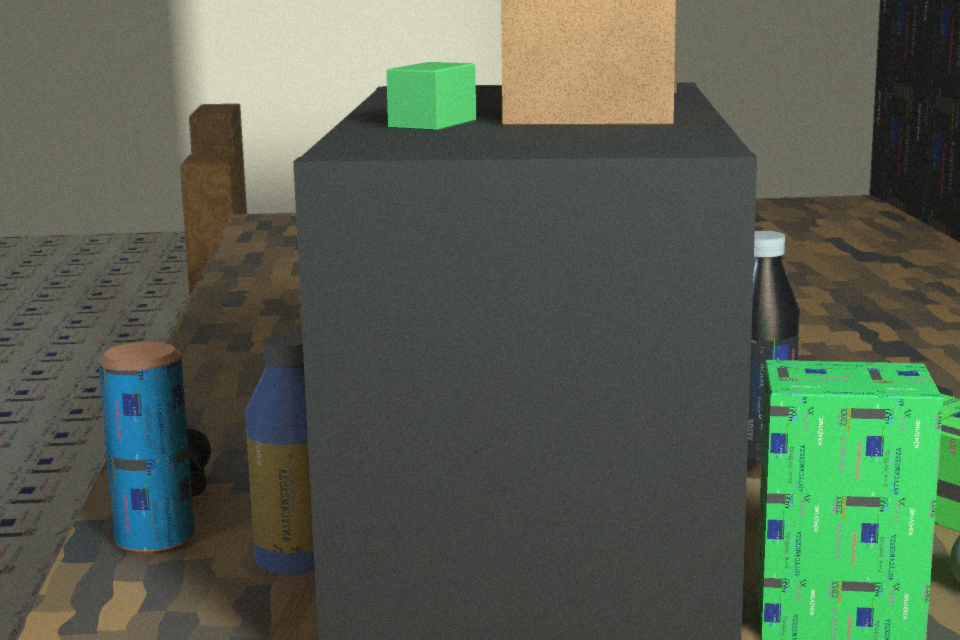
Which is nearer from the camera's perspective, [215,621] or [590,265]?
[590,265]

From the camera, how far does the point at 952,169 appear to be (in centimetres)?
184.1

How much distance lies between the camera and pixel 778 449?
79.3 centimetres

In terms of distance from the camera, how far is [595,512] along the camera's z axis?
742 mm

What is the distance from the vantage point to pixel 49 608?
0.882 m

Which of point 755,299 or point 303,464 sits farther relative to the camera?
point 755,299

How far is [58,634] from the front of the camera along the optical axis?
84.9cm

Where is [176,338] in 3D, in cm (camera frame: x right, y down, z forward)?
(-30.8, 1.9, 146.1)

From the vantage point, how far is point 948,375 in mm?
1297

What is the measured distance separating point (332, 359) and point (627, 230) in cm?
16.2

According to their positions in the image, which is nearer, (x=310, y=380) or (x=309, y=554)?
(x=310, y=380)

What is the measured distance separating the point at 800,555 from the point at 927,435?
9.8 centimetres

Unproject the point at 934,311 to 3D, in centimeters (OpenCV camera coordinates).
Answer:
(47.6, -0.9, 150.8)

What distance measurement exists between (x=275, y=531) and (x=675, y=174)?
37.5 cm

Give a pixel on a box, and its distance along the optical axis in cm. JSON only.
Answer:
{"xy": [847, 500], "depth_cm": 79.6}

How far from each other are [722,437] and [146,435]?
1.291 ft

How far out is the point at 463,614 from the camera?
762 millimetres

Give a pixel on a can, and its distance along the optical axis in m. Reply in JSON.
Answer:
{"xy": [147, 447], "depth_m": 0.932}

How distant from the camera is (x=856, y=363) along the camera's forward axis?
0.836m
